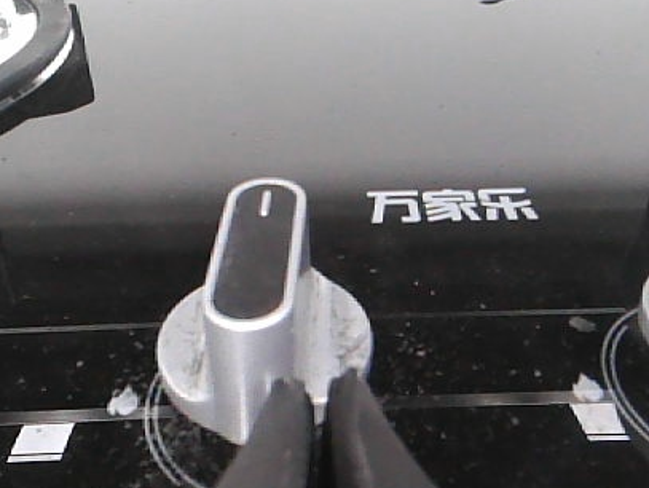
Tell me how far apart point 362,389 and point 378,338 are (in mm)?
84

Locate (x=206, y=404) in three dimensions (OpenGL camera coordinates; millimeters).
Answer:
(-21, -29, -143)

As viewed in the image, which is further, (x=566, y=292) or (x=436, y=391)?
(x=566, y=292)

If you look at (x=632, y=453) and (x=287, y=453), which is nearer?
(x=287, y=453)

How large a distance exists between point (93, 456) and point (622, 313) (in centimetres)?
12.2

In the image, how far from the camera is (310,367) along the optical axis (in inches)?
5.65

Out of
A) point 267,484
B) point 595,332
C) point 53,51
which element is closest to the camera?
point 267,484

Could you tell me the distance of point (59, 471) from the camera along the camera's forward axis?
155 millimetres

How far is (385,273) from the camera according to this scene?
0.201 meters

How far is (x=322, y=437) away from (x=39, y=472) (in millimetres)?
82

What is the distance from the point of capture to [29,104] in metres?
0.279

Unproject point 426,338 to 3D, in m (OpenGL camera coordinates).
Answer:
(0.023, -0.022, -0.181)

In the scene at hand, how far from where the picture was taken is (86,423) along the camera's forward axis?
16.4cm

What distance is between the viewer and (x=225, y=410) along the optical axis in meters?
0.140

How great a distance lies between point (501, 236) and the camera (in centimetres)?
21.3

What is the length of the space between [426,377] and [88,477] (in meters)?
0.072

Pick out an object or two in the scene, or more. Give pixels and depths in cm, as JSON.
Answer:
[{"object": "silver knob", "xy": [257, 300], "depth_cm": 13.2}]

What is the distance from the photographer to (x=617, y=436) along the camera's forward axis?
0.521ft
